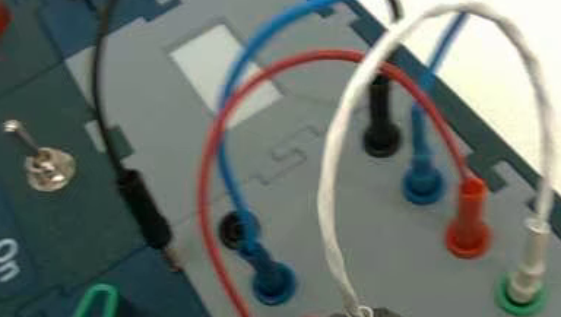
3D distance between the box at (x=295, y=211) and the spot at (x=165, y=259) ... 45 mm
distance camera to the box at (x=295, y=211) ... 202 mm
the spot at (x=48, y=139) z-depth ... 244 mm
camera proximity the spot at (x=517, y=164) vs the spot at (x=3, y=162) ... the spot at (x=517, y=164)
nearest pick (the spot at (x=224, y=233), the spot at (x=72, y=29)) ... the spot at (x=224, y=233)
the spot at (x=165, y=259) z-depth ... 201 mm
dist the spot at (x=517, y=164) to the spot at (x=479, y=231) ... 33 mm
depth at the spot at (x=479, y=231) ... 175 mm
